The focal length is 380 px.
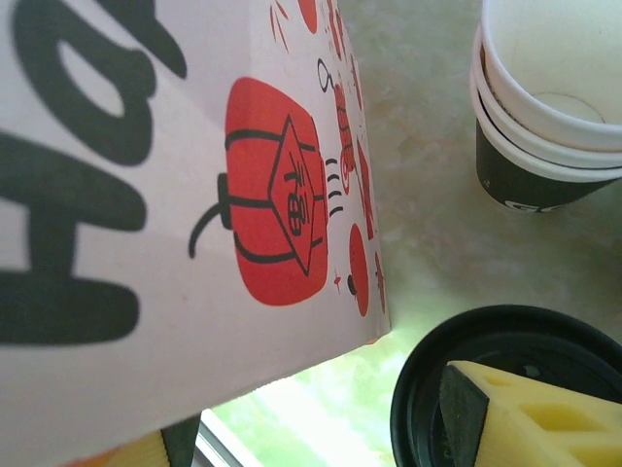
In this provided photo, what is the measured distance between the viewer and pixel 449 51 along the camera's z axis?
0.28m

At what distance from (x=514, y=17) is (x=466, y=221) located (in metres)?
0.14

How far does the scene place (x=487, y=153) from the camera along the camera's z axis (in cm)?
19.5

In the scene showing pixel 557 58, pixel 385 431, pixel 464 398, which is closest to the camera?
pixel 464 398

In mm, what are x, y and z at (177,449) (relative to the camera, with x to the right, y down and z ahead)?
(-29, 46, 80)

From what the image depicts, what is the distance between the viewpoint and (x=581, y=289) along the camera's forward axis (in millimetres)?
224

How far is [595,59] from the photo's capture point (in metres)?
0.18

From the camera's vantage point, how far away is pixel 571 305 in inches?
8.80

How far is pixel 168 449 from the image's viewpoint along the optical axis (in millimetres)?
76

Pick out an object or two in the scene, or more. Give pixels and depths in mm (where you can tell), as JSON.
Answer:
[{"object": "tabletop", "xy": [428, 195], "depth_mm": 263}, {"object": "takeout coffee", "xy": [530, 175]}]

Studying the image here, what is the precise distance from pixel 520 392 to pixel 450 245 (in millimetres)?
188

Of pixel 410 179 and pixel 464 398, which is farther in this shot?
pixel 410 179

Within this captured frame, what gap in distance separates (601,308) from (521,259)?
5.0 centimetres

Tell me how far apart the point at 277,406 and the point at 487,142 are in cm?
21.5

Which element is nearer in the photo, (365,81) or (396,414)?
(396,414)

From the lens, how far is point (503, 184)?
207 mm

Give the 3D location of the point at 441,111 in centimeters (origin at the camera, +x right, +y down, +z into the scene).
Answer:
(9.2, -8.9, 27.2)

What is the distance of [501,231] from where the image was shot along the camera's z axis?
0.800ft
